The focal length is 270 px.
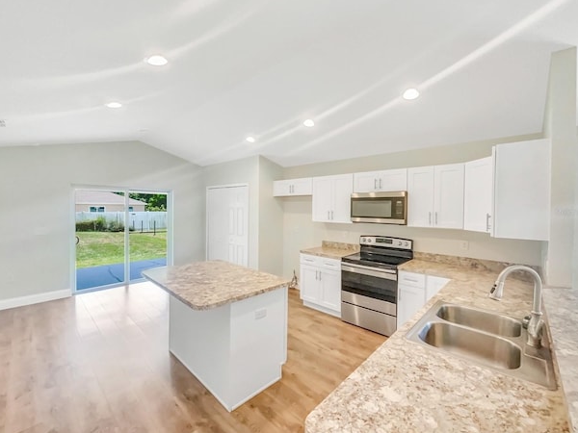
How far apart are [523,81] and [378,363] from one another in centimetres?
257

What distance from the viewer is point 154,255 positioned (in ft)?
19.9

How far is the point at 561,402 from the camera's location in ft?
3.20

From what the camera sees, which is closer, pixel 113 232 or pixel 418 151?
pixel 418 151

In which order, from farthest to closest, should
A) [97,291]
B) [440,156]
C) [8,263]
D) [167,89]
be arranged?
[97,291] > [8,263] > [440,156] > [167,89]

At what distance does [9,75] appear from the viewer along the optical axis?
176cm

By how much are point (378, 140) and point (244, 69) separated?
207cm

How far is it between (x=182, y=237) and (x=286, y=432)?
4988 mm

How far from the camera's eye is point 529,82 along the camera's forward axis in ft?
7.30

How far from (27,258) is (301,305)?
4.56m

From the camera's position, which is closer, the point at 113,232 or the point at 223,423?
the point at 223,423

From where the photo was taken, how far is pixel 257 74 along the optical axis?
2621mm

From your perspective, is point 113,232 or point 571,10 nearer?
point 571,10

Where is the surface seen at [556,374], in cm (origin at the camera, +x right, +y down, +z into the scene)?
(106, 63, 110)

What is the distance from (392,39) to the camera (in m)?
1.97

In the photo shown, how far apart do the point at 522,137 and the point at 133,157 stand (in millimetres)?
6242

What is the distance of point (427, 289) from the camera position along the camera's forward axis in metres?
3.08

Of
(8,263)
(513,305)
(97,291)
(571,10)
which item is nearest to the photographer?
(571,10)

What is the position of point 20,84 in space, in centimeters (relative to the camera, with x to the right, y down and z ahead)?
(-202, -100, 193)

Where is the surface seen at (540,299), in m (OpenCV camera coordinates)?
(1.47, 0.49, 1.60)

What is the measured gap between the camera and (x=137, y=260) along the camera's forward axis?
5713 millimetres

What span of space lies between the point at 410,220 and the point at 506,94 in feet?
5.34

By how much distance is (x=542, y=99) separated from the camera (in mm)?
2411
